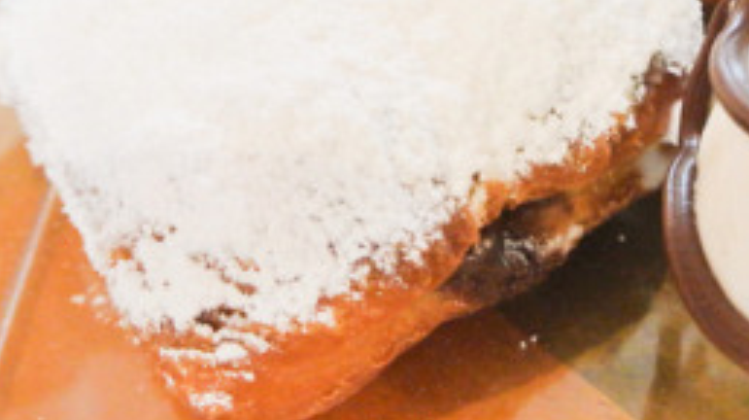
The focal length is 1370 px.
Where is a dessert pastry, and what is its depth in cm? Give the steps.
Position in the image: (330, 118)
Edge pixels: (45, 170), (697, 42)
Apparent size = √((697 - 45)² + (170 - 42)²) = 664 px
Actual size ≈ 8.8 cm
Distance = focal length × actual size / apparent size = 1370 × 8.8 / 664 = 18.2 cm
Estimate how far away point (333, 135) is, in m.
0.171
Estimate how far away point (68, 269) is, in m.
0.200
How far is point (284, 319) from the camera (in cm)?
16.4
